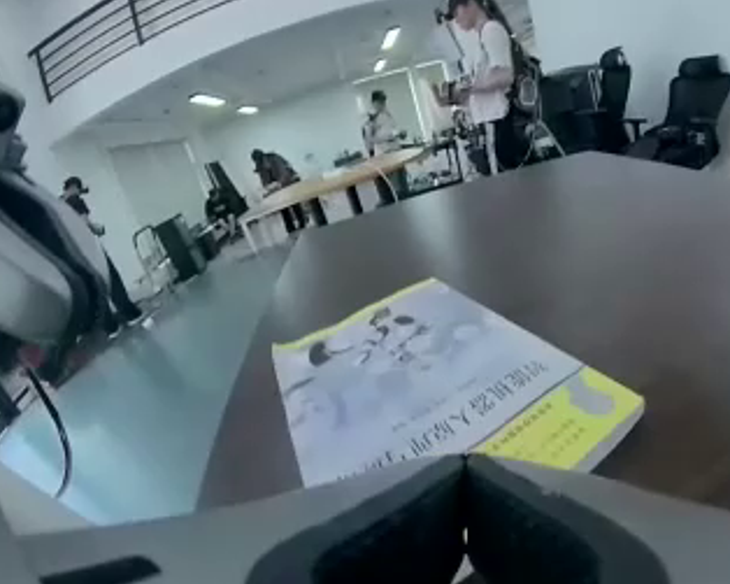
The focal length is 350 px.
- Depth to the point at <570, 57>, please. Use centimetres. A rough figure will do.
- 297 cm
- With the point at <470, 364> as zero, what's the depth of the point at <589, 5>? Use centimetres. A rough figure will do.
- 212 cm
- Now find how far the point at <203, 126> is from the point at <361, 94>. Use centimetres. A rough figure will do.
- 273 cm
